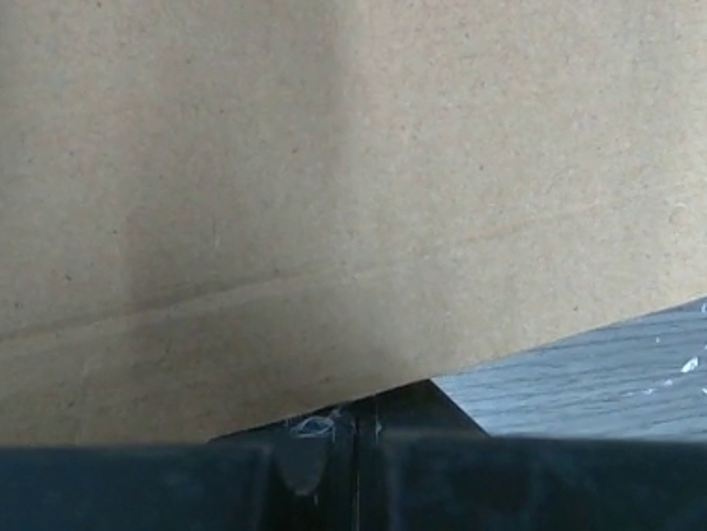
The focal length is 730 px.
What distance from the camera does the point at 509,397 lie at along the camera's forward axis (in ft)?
0.55

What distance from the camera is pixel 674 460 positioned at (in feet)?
0.11

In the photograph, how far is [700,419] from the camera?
183mm

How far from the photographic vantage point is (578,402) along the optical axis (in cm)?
17.3

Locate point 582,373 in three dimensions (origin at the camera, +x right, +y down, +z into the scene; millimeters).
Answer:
(55, 26, 174)

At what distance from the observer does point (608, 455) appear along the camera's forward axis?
3.5 cm

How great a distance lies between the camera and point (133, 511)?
34 millimetres

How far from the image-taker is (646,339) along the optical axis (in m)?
0.18

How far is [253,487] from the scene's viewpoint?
3.7 centimetres

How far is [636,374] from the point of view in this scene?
0.18 m

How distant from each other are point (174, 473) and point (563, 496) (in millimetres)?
18

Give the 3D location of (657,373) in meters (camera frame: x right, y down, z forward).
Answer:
(0.075, 0.026, 0.180)

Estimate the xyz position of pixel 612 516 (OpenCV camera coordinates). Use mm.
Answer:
(12, 11, 33)
